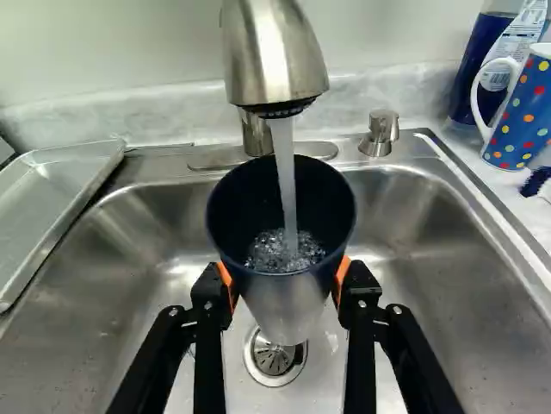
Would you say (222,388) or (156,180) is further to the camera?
(156,180)

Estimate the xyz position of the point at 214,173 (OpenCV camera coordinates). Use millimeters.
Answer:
(-112, -67, 337)

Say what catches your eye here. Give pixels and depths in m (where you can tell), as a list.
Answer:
- faucet (274, 56): 0.092 m
- cup (284, 305)

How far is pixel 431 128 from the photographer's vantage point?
1.248ft

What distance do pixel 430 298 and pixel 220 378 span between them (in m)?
0.366

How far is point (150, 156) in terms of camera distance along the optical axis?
1.268 feet

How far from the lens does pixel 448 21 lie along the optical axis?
312mm

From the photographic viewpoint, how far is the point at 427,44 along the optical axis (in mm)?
334

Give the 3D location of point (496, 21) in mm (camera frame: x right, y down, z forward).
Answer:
(274, -248, 246)

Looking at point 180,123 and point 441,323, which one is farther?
point 180,123

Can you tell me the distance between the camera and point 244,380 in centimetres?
33.3

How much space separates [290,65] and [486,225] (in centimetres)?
29.3

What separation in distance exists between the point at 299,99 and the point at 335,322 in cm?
38.3

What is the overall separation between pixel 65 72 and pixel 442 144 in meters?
0.659

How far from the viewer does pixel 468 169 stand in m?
0.304

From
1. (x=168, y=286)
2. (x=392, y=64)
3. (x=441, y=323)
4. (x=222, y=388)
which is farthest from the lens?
(x=168, y=286)

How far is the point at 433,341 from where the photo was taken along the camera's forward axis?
32.2cm

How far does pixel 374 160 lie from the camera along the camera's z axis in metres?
0.330
